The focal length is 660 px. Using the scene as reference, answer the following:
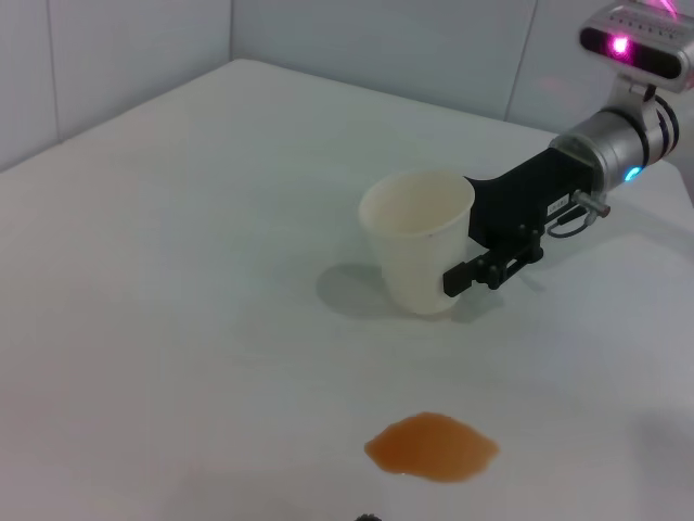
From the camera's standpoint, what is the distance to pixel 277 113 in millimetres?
750

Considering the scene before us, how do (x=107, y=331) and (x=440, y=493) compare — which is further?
(x=107, y=331)

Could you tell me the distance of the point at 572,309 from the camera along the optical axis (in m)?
0.500

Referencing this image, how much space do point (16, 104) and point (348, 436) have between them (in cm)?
39.1

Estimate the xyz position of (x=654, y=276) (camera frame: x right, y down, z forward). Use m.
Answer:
(0.267, 0.011, 0.567)

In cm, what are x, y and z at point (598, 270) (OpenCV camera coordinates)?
(21.8, 0.6, 56.1)

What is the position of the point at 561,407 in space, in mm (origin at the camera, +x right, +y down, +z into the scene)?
(135, 88, 405)

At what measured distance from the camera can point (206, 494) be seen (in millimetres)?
311

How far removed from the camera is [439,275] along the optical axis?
0.430 m

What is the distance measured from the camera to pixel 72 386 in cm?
35.3

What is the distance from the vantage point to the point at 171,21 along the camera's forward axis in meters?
0.729

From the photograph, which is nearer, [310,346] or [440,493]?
[440,493]

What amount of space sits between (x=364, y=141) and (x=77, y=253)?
36.2cm

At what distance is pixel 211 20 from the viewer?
2.679ft

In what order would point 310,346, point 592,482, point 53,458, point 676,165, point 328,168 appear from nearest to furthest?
point 53,458
point 592,482
point 310,346
point 328,168
point 676,165

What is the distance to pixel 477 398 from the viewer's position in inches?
15.68

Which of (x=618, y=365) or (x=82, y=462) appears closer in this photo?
(x=82, y=462)

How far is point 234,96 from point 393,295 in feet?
1.351

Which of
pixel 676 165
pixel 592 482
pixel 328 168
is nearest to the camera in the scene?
pixel 592 482

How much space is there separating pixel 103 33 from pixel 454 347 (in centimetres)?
44.1

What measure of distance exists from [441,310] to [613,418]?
12.9cm

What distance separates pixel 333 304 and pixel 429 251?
0.270 feet

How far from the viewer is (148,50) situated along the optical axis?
2.291 ft
